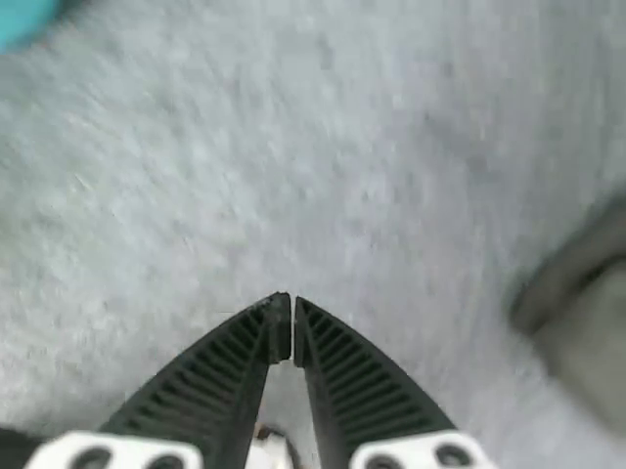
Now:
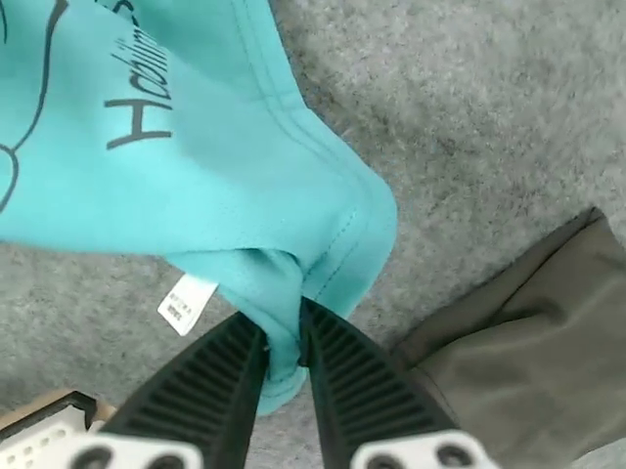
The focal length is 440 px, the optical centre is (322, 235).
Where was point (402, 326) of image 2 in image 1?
[527, 268]
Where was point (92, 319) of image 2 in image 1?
[175, 323]
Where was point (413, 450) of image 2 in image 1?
on the gripper
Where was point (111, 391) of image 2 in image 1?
hidden
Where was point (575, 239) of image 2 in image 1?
out of view
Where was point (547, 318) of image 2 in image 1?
out of view
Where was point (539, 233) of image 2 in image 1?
out of view
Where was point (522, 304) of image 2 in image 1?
out of view
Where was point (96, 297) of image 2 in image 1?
[173, 300]
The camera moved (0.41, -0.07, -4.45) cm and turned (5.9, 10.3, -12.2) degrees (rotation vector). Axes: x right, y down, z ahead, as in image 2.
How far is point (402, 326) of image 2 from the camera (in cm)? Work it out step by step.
In image 1: (527, 268)
Lens distortion: small
Without the rotation = (527, 268) rotated by (-5.9, -10.3, 12.2) degrees = (425, 343)
Shift in x = 425 − 402 = 23 px
Pixels from centre = 425 − 322 = 103 px
Depth = (focal length × move right − pixels from centre × move ahead) ÷ shift = (440 × 0.41 − 103 × (-4.45)) ÷ 23 = (180.4 − (-458.35)) ÷ 23 = 638.75 ÷ 23 = 27.8 cm
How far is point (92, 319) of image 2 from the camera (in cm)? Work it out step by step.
In image 1: (175, 323)
Lens distortion: small
Without the rotation = (175, 323) rotated by (-5.9, -10.3, 12.2) degrees = (53, 335)
Shift in x = 53 − 92 = -39 px
Pixels from centre = 53 − 322 = -269 px
Depth = (focal length × move right − pixels from centre × move ahead) ÷ shift = (440 × 0.41 − (-269) × (-4.45)) ÷ (-39) = (180.4 − 1197.05) ÷ (-39) = -1016.65 ÷ (-39) = 26.1 cm
